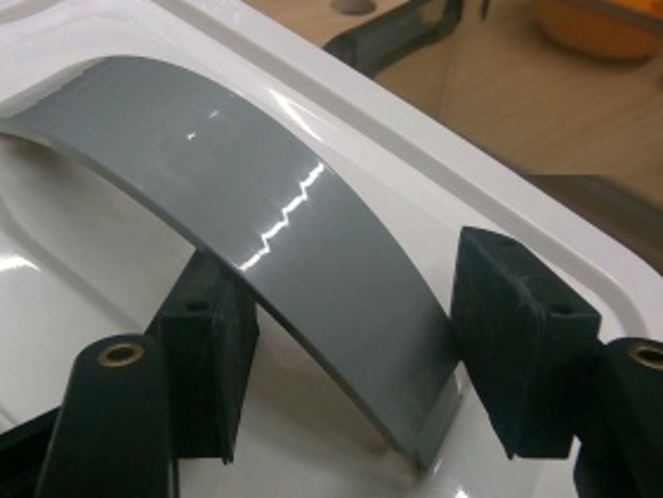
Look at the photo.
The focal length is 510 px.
### Guess how far the spot at pixel (541, 381) is from the lens. [centimeters] Use a full sentence.
The distance between the lens and the spot at pixel (541, 381) is 8.0 cm.

### What's the camera's distance to the spot at pixel (369, 249) (centimeters)? Use a full sentence.
The z-distance from the camera to the spot at pixel (369, 249) is 10.1 cm.

### Relative to the camera, is the spot at pixel (541, 388) farther off than the spot at pixel (102, 395)? True or false?
true

